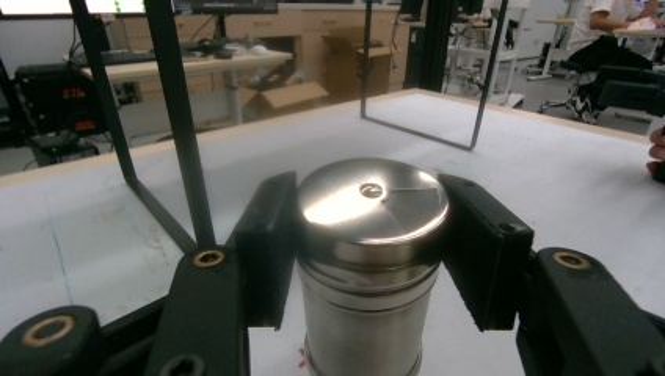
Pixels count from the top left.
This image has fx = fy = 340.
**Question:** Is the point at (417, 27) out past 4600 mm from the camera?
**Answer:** no

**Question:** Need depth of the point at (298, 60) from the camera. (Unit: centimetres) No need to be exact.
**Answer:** 276 cm

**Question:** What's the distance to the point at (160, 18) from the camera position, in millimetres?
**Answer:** 155 mm

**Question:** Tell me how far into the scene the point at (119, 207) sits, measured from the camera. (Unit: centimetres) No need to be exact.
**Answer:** 31 cm

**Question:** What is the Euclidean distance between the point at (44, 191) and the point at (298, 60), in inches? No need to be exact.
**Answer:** 104 in

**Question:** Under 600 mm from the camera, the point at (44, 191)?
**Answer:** yes

